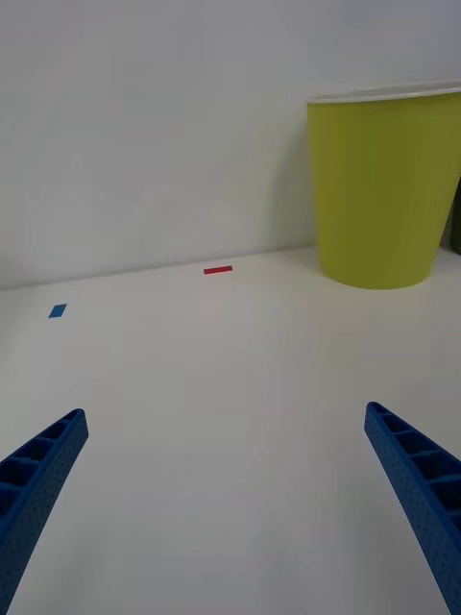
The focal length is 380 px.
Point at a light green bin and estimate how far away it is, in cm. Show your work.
Position in the image: (385, 183)
Opposite edges: (383, 96), (395, 288)
Size in the image = sqrt((395 - 383)^2 + (288 - 96)^2) = 192 px
True size: about 23.4 cm
Distance = focal length * true size / size in the image = 380 * 23.4 / 192 = 46.3 cm
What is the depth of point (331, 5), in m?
0.475
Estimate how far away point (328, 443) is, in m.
0.293
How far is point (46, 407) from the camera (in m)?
0.363
